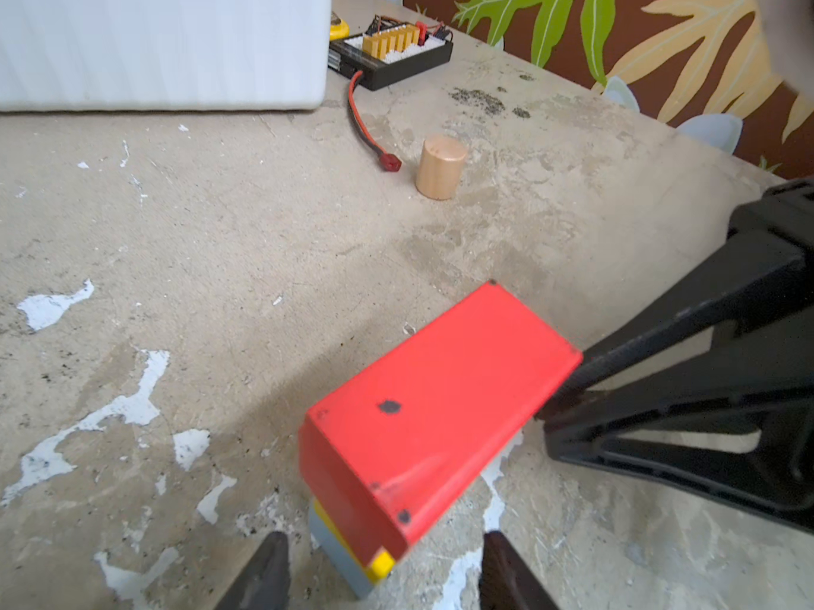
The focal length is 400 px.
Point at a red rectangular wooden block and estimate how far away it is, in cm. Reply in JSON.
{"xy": [401, 438], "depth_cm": 7.5}
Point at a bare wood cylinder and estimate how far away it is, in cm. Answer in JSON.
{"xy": [444, 153], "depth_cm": 26.4}
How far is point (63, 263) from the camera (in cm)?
20.1
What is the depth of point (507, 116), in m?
0.39
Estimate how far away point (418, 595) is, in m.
0.14
